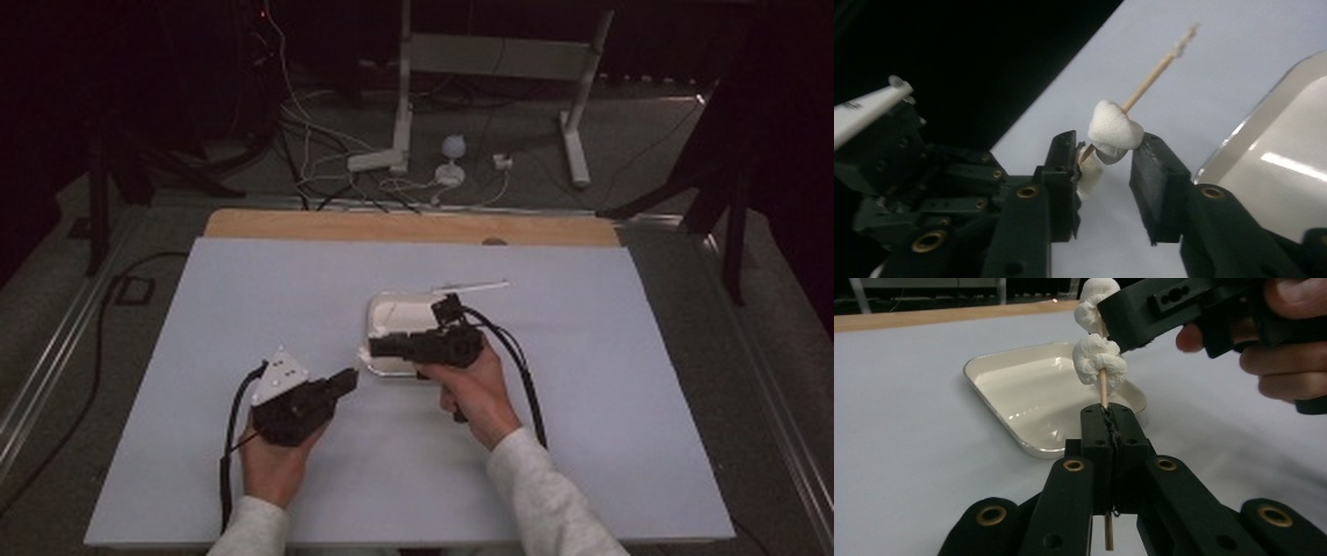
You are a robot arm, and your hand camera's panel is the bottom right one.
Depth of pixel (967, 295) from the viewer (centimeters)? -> Depth: 185.3 centimeters.
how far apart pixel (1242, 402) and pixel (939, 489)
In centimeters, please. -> Close to 36.6 centimeters.
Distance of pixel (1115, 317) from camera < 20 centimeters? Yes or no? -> yes
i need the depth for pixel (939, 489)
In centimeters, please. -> That's 17.0 centimeters.
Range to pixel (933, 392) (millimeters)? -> It's 239 millimeters away.
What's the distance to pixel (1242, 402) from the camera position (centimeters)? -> 34.1 centimeters from the camera.
